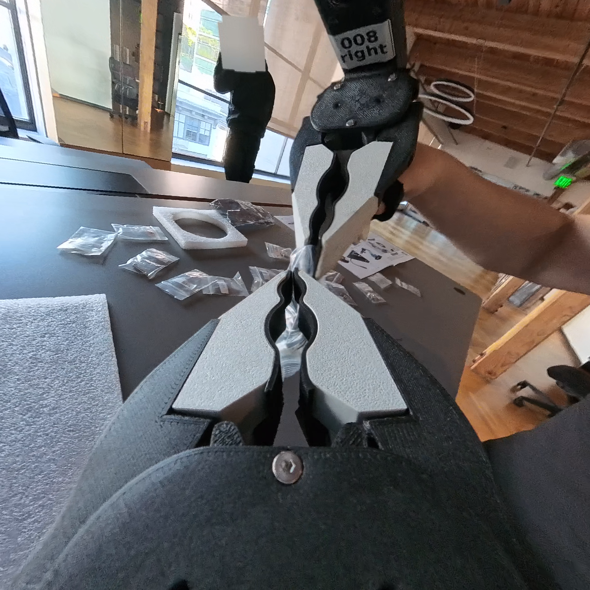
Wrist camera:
* **the spot at <270, 142> depth estimate (metres):** 4.3
* **farther target (the spot at <568, 141>, the spot at <397, 163>):** spot at <568, 141>
* **the spot at <319, 233> distance from viewpoint (metres):** 0.2
* **Euclidean distance the spot at <397, 163> to the spot at <568, 141> (metres):** 7.9
* **deeper of the spot at <48, 105> and the spot at <384, 423>:** spot at <48, 105>
* **measured depth of the spot at <104, 141> (metres):** 2.3
* **the spot at <270, 142> → the spot at <319, 233> length (metres):** 4.9
